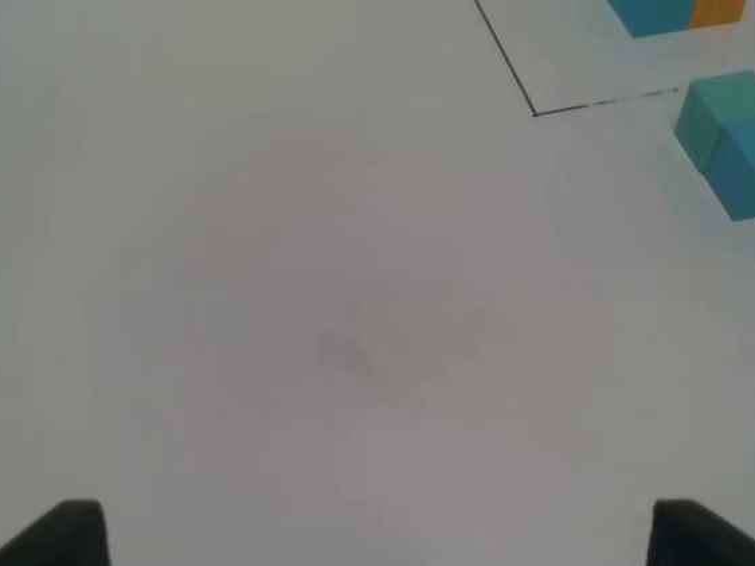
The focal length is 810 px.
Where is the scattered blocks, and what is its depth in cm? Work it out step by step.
Position in the image: (739, 143)
Endpoints: (730, 74), (730, 217)
Span in pixels = 217 - 74 = 143 px
Actual span ~ 8.7 cm
Distance = focal length * actual span / span in pixels = 810 * 8.7 / 143 = 49.3 cm
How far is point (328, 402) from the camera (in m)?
0.40
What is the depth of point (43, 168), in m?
0.51
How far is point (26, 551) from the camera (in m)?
0.10
